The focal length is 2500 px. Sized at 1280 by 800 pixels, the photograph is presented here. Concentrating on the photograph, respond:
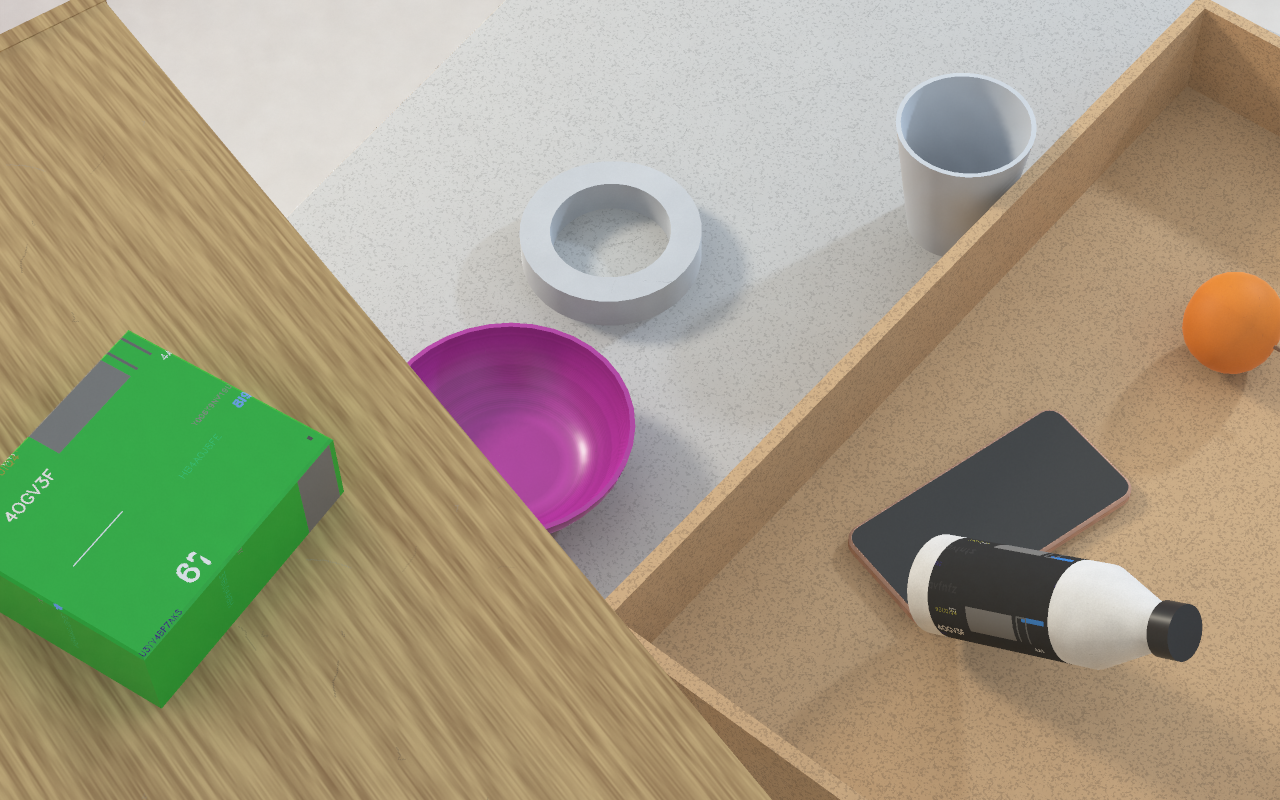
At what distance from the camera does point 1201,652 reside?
4.596ft

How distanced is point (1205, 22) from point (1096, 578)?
46.8 centimetres

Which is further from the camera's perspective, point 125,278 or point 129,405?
point 125,278

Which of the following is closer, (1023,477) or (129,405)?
(129,405)

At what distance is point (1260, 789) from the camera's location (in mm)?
1350

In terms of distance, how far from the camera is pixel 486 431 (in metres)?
1.498

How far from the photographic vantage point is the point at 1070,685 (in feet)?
4.561

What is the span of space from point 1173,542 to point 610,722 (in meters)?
0.847

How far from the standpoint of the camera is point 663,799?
64.5 centimetres

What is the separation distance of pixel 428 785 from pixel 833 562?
810 mm

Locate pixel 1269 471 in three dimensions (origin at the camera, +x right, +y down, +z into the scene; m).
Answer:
(0.371, 0.042, 1.471)

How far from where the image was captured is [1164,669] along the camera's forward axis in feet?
4.577

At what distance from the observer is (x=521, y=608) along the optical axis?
26.73 inches

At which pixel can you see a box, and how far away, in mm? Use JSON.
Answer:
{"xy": [154, 514], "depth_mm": 667}

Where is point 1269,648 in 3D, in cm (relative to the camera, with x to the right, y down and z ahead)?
(35.3, 13.9, 140.1)

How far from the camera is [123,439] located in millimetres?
681

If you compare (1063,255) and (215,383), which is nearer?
(215,383)

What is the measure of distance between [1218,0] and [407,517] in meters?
2.313
